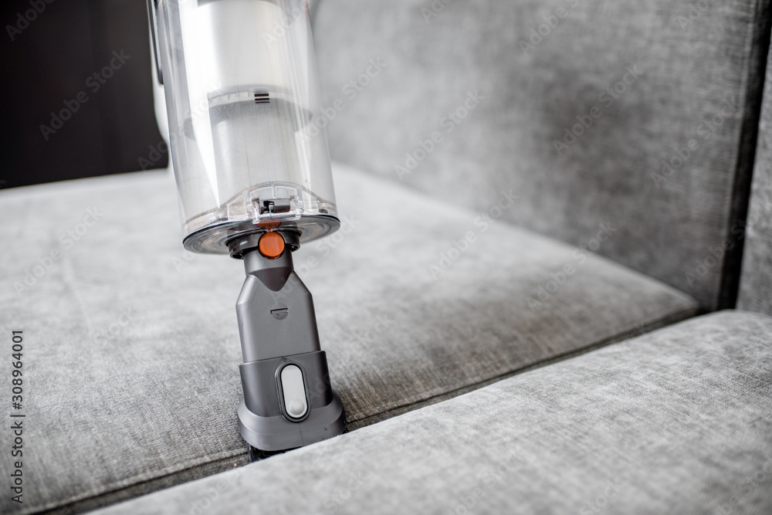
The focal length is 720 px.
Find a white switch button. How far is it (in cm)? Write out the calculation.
Location: (293, 391)
Endpoints: (289, 364), (298, 418)
Size in pixels = √((298 − 289)² + (418 − 364)²) = 55 px
Actual size ≈ 3.3 cm
Distance = focal length × actual size ÷ size in pixels = 720 × 3.3 ÷ 55 = 43.2 cm
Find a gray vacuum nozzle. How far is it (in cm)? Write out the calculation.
Location: (281, 351)
Endpoints: (264, 232), (295, 445)
Size in pixels = √((295 − 264)² + (445 − 232)²) = 215 px
Actual size ≈ 13.4 cm
Distance = focal length × actual size ÷ size in pixels = 720 × 13.4 ÷ 215 = 44.9 cm
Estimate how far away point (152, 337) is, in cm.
53.9
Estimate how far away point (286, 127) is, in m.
0.47
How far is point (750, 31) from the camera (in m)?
0.58
